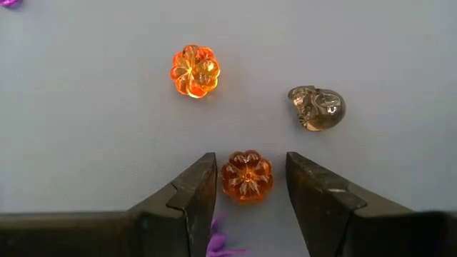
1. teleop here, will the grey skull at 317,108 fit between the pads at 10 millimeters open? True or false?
False
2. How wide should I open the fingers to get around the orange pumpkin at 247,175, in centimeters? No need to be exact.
Around 2 centimeters, I'd say.
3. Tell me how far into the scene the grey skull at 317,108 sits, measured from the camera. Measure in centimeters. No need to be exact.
About 10 centimeters.
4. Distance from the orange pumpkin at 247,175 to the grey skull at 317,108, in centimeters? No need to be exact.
Just about 4 centimeters.
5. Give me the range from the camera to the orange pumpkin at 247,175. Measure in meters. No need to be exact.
Depth: 0.10 meters.
